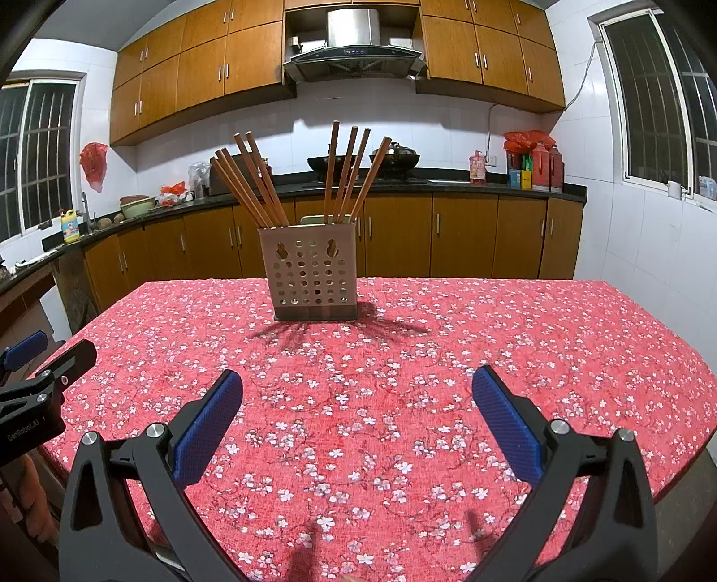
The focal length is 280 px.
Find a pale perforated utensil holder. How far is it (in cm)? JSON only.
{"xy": [309, 261], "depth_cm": 37.2}
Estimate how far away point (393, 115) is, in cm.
172.5
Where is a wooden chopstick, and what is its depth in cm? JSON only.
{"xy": [369, 182], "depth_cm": 32.0}
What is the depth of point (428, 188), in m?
1.41
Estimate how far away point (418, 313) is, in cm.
42.1
